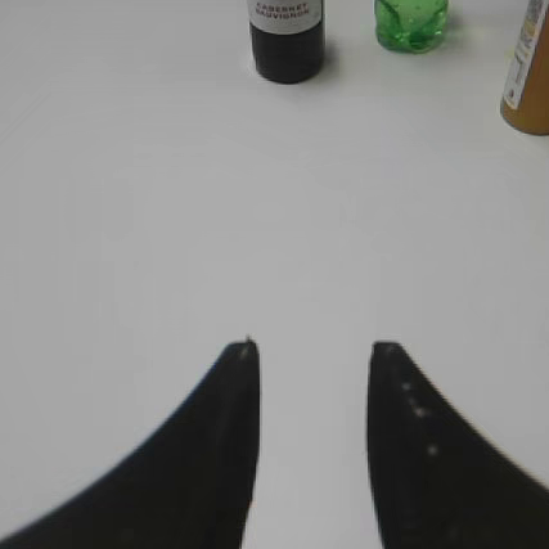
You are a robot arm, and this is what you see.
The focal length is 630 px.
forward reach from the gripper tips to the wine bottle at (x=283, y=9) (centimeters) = 41.9
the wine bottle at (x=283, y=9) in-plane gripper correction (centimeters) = 1.9 left / 5.5 up
